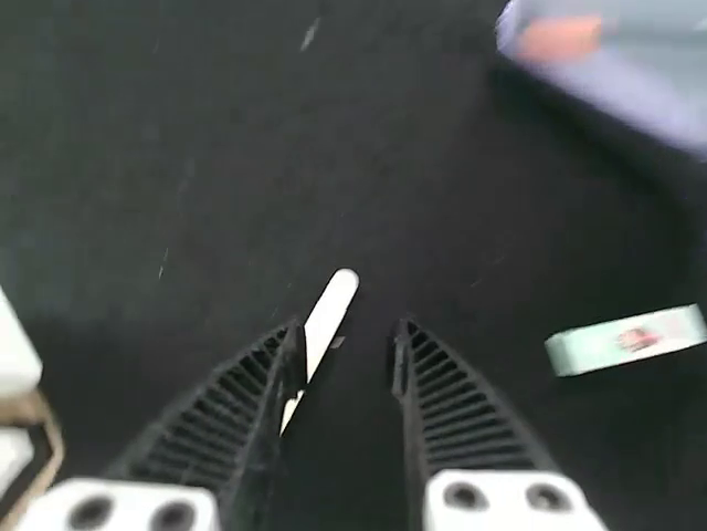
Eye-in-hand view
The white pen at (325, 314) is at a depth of 20.5 cm.
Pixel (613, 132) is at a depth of 25.0 cm.
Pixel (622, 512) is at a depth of 19.8 cm.
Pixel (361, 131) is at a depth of 22.8 cm.
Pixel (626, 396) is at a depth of 21.2 cm.
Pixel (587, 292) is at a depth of 22.2 cm.
